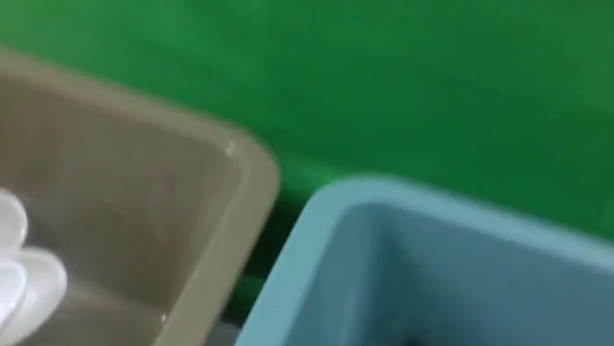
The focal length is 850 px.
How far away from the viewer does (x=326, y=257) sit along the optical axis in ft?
0.920

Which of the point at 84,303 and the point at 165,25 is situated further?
the point at 84,303

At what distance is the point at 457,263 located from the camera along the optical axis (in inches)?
11.70

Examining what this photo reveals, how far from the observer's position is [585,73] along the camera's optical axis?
0.272 m

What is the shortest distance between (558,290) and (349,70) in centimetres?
10.3

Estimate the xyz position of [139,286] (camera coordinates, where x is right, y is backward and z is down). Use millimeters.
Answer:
(-74, -369, 50)

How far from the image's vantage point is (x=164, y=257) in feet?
1.157

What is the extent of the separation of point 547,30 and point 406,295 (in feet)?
0.353

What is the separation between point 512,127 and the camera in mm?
290

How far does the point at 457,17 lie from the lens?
27.4 cm

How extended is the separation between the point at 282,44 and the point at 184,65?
41 millimetres

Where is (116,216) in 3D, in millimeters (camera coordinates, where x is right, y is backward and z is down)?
(-78, -346, 18)

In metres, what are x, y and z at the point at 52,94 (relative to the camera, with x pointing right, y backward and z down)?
(-0.097, -0.325, -0.030)

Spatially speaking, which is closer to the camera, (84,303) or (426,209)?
(426,209)

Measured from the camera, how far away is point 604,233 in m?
0.304

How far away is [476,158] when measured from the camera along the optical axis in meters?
0.303

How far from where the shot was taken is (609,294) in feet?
0.932

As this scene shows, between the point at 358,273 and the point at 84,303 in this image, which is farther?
the point at 84,303

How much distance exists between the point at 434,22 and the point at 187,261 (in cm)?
14.0

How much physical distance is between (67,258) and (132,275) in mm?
30

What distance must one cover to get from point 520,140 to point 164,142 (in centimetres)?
12.8
